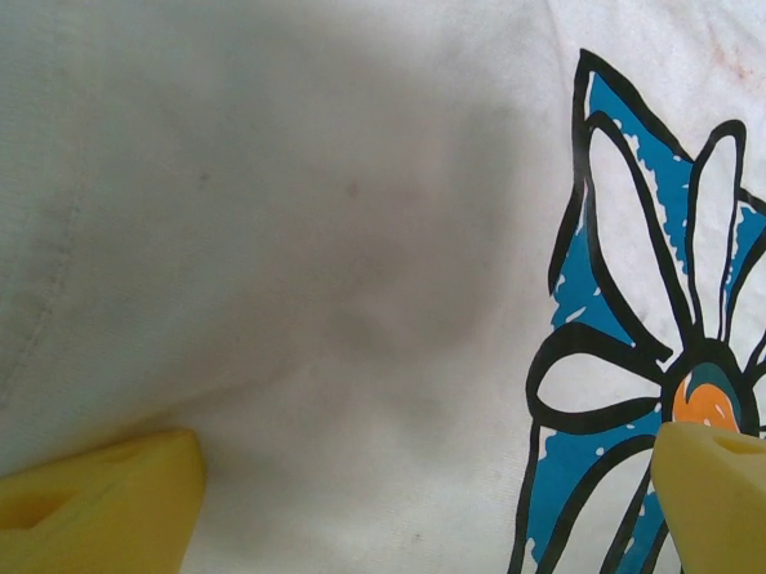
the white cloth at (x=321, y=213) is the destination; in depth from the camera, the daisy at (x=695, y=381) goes closer
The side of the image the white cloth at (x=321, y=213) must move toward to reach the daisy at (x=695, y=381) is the right.
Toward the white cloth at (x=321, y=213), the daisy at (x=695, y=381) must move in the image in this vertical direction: up.
